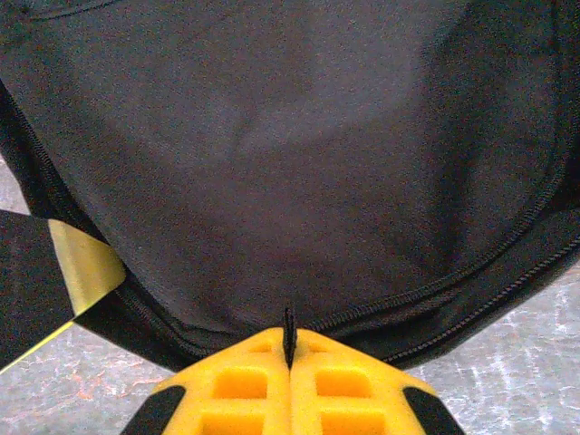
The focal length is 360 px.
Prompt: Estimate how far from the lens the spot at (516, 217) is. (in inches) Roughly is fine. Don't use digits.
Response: Seven inches

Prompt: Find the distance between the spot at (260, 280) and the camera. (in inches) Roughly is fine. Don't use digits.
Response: Seven inches

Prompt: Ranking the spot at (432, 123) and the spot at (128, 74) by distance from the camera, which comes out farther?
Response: The spot at (128, 74)

